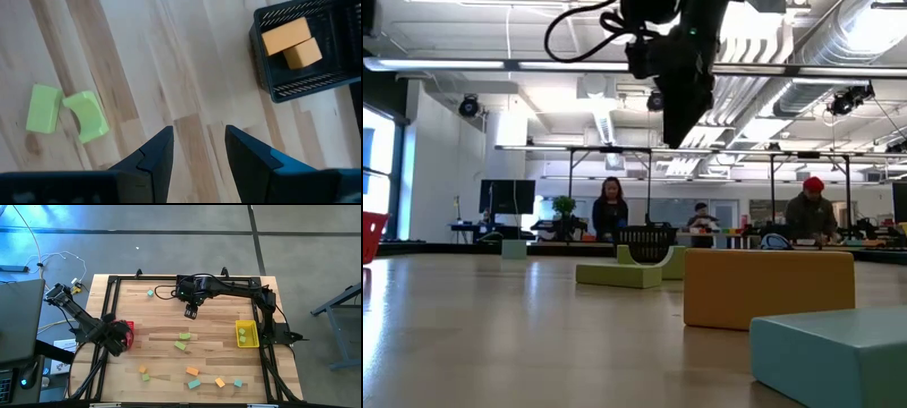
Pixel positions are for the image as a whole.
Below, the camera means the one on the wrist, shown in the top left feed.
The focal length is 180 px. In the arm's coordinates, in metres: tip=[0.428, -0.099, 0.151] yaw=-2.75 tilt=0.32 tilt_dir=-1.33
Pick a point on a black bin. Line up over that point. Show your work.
Black bin: pixel (293, 91)
Going straight down, the gripper lands at: (186, 110)
Gap right in the image ≈ 0.136 m
Gap up in the image ≈ 0.028 m
Image right, in the arm's axes = (cos(yaw), sin(yaw)) = (cos(-2.75), sin(-2.75)) = (-0.924, -0.382)
Image up, in the arm's axes = (-sin(yaw), cos(yaw)) = (0.382, -0.924)
Move = gap right * image right + gap up * image up = 0.136 * (-0.924, -0.382) + 0.028 * (0.382, -0.924) = (-0.115, -0.078) m
Target = tip + move = (0.428, -0.099) + (-0.115, -0.078) = (0.313, -0.177) m
Length of the move = sqrt((-0.115)^2 + (-0.078)^2) = 0.139 m
Lined up before moving (within 0.02 m)? 0.139 >= 0.02, so no
